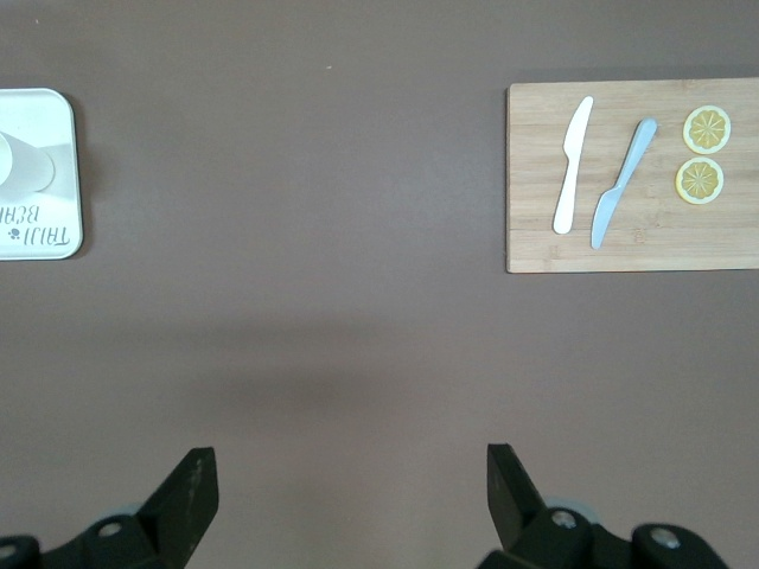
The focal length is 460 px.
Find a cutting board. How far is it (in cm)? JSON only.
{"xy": [657, 231], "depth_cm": 58.6}
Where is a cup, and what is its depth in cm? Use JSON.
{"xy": [27, 171], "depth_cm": 55.9}
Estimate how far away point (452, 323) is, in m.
0.613
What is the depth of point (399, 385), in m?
0.623
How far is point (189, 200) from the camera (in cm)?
60.8
